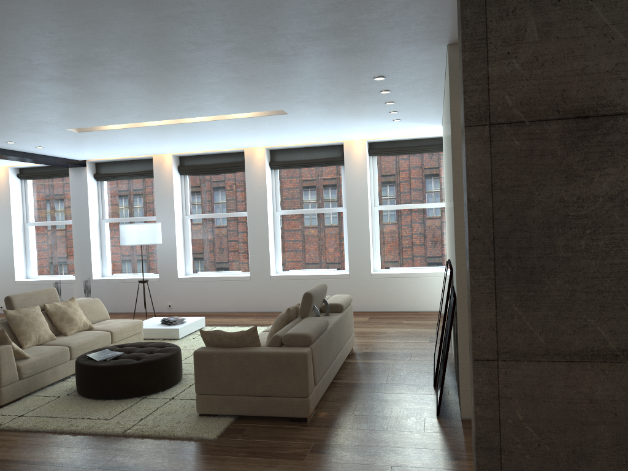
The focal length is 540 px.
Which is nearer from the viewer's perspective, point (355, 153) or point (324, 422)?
point (324, 422)

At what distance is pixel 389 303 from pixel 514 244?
7.28 m

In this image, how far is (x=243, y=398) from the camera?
14.9 ft

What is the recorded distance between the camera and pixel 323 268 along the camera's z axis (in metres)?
10.0

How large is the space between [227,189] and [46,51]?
643cm

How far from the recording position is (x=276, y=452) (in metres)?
3.91

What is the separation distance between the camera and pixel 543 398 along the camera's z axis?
2301mm

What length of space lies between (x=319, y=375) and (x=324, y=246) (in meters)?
5.29

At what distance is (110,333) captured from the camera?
680 centimetres

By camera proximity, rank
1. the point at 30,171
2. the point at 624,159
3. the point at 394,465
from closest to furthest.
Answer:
the point at 624,159 < the point at 394,465 < the point at 30,171

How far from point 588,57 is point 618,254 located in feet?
2.66

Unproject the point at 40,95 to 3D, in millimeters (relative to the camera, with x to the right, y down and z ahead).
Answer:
(-2685, -1377, 5344)

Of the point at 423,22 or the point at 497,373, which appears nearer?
the point at 497,373

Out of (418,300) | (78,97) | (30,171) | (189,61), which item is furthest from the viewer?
(30,171)

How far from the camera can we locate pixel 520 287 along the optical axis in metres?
2.30

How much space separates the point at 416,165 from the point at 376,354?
422cm

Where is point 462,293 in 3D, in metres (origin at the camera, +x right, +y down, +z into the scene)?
(1.19, 0.46, 4.34)

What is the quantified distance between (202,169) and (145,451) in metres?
7.02

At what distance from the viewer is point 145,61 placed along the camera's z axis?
4.40 meters

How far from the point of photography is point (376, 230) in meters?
9.80

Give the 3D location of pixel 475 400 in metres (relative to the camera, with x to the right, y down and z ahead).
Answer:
(0.70, 0.72, 2.36)

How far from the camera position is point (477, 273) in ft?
7.68

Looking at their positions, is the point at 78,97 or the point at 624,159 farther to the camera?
the point at 78,97
